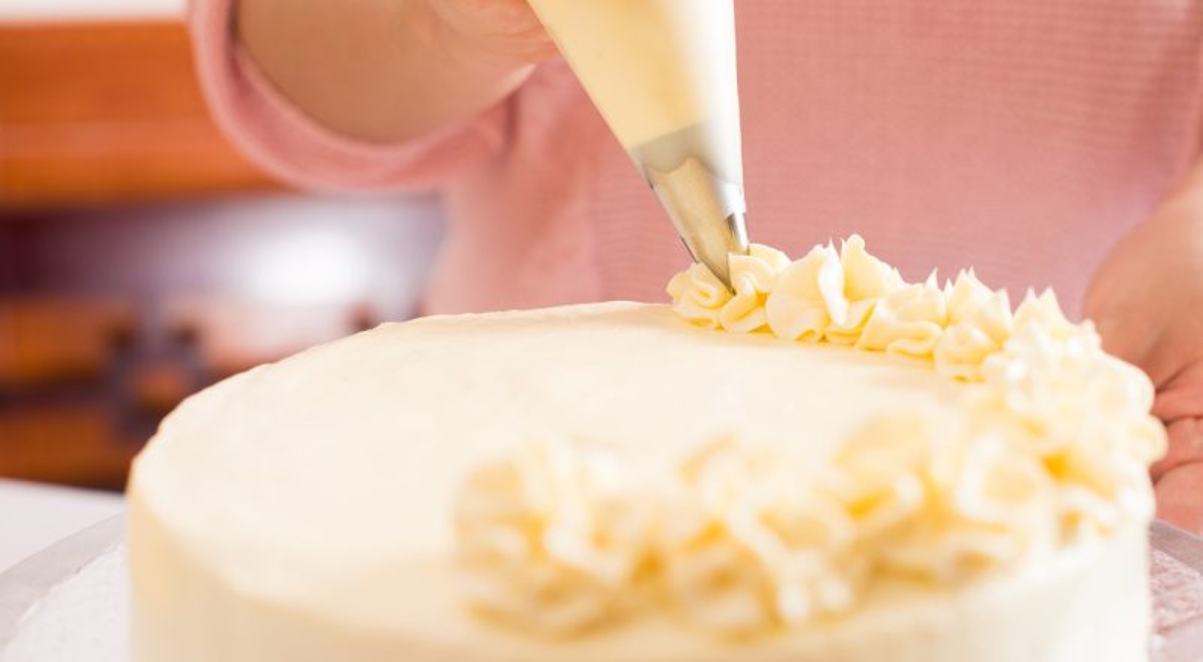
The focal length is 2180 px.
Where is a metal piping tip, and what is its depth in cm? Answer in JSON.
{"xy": [704, 214], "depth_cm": 48.7}
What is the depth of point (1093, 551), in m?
0.39
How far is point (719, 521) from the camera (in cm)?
34.9
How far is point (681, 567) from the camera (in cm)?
34.6
